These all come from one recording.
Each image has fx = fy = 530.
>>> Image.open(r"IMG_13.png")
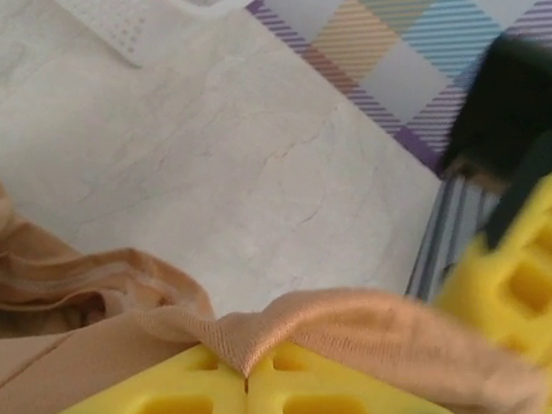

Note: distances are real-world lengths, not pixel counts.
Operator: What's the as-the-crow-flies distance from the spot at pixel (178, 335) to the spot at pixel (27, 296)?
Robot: 220 mm
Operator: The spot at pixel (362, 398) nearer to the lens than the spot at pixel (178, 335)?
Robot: Yes
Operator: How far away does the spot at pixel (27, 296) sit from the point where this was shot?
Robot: 279 mm
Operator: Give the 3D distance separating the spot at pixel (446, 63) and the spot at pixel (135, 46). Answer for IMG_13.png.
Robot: 411 mm
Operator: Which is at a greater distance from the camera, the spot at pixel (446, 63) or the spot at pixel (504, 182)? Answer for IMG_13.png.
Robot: The spot at pixel (446, 63)
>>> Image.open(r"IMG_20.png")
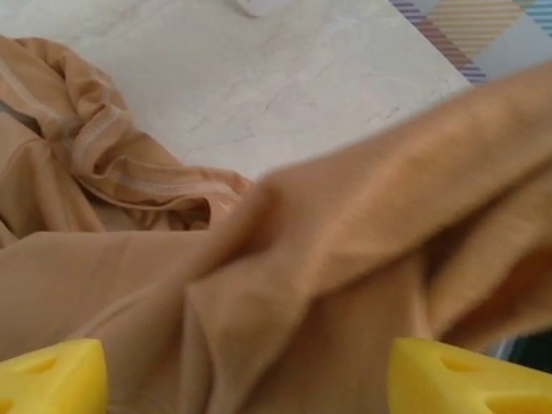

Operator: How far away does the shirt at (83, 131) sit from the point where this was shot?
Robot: 280 mm
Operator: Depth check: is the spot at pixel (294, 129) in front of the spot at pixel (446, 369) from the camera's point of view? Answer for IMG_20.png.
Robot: No
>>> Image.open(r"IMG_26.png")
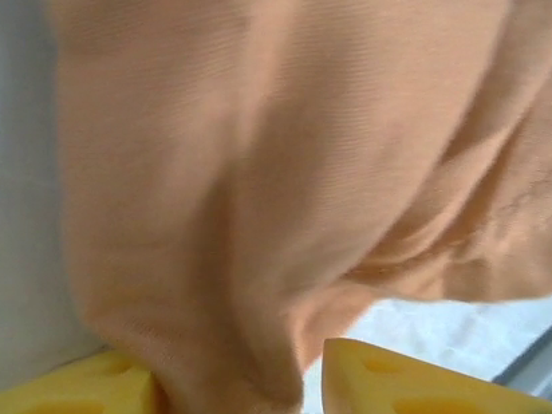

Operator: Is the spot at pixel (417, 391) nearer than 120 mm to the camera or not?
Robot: Yes
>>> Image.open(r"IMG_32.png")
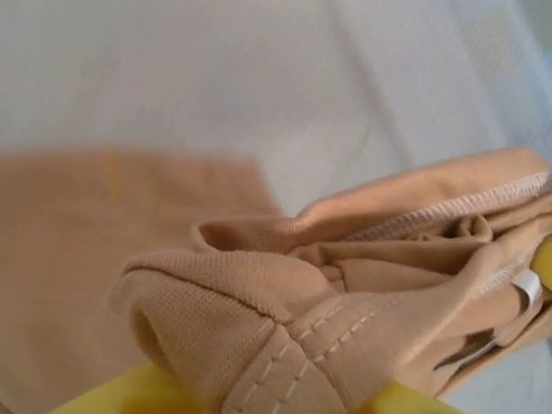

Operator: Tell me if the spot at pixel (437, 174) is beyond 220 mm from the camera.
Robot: No
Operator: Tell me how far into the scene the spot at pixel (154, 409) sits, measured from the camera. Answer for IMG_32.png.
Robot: 70 mm
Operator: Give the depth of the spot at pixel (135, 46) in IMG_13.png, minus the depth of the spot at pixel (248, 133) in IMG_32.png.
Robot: 61 mm
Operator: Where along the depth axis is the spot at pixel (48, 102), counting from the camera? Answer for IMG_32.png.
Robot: 276 mm
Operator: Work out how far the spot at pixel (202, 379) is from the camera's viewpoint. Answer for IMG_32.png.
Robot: 63 mm
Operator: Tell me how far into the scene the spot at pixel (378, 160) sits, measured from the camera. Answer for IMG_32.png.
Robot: 513 mm
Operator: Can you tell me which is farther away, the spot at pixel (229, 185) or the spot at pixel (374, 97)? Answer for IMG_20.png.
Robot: The spot at pixel (374, 97)
